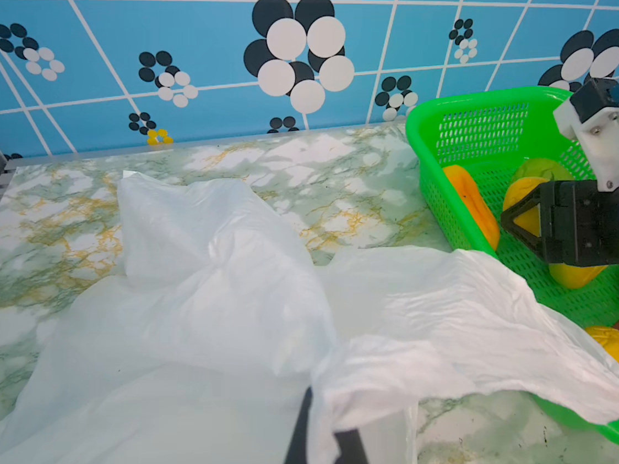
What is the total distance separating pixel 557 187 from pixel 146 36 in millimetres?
496

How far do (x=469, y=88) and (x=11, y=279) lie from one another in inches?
26.73

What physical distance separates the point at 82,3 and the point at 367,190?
411 mm

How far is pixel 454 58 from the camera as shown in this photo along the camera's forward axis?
1.818 ft

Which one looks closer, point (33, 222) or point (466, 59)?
point (33, 222)

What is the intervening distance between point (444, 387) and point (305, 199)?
1.327 feet

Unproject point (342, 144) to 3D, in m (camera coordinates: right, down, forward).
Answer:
(0.054, -0.128, 0.554)

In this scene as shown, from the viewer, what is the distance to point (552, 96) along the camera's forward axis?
465 millimetres

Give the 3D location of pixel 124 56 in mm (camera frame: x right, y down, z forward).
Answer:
(-244, -220, 479)

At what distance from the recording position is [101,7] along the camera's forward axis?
1.419ft

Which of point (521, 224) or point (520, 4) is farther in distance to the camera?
point (520, 4)

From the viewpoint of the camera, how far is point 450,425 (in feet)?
1.10

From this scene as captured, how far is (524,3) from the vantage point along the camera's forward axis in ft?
1.65

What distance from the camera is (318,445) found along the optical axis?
79 millimetres

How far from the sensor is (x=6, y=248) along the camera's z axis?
0.45 meters

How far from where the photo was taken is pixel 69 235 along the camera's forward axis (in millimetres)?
455

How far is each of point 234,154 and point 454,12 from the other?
37.1cm

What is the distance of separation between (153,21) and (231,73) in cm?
11.3

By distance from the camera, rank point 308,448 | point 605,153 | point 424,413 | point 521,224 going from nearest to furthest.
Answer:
1. point 308,448
2. point 605,153
3. point 424,413
4. point 521,224

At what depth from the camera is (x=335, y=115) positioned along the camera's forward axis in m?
0.59

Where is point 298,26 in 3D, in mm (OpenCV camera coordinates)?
(-14, -265, 483)

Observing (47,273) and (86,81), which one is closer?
(47,273)

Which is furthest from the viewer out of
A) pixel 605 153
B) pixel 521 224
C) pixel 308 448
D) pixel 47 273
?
pixel 47 273
